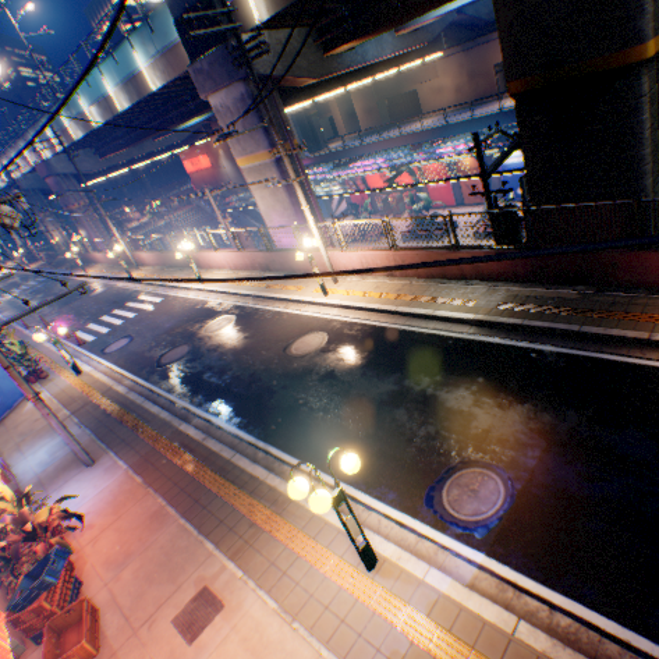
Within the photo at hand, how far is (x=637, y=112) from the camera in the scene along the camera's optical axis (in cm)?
948

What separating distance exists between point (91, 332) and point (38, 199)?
37.9 m

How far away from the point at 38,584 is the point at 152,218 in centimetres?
4951

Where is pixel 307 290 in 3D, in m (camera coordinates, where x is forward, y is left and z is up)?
(17.96, 0.80, 1.59)

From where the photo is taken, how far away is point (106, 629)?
7.98 m

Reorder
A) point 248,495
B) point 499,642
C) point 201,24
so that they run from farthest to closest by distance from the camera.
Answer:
point 201,24
point 248,495
point 499,642

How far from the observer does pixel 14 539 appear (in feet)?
29.3

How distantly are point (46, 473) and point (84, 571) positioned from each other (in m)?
4.93

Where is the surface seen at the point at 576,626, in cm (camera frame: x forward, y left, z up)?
(537, -307, -367)

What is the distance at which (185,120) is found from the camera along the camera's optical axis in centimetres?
3010

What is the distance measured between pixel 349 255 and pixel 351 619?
41.4ft

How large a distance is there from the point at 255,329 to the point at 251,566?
10.1 m

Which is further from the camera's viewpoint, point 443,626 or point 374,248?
point 374,248

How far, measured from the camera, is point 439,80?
180ft

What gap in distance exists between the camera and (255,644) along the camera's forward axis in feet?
22.0

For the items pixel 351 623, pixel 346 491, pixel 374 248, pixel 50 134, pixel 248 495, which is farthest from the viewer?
pixel 50 134

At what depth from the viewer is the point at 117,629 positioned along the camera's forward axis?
789 cm

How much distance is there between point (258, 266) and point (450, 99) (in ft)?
152

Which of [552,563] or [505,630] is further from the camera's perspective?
[552,563]

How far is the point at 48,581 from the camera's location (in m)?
7.98

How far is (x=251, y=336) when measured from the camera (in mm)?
16608

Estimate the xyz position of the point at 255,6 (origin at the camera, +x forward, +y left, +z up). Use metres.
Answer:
(16.24, 2.63, 11.85)

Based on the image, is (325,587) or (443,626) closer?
(443,626)
